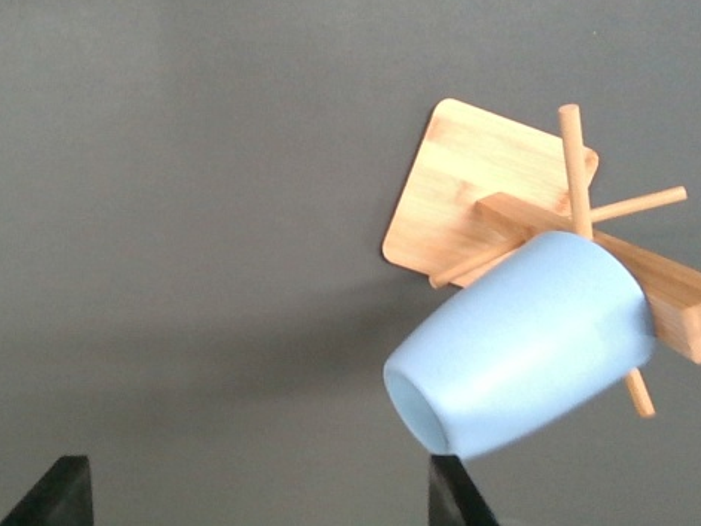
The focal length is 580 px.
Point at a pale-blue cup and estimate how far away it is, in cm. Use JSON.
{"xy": [552, 328], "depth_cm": 25.3}
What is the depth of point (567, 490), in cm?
62.3
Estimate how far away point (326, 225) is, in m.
0.574
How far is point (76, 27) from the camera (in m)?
0.544
